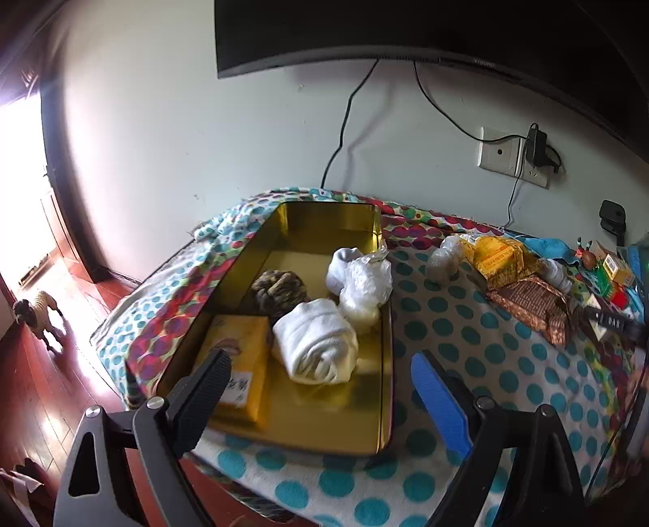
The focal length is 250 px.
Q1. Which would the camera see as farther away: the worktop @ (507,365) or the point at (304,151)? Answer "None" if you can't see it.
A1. the point at (304,151)

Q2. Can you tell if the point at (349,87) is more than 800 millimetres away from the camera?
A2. no

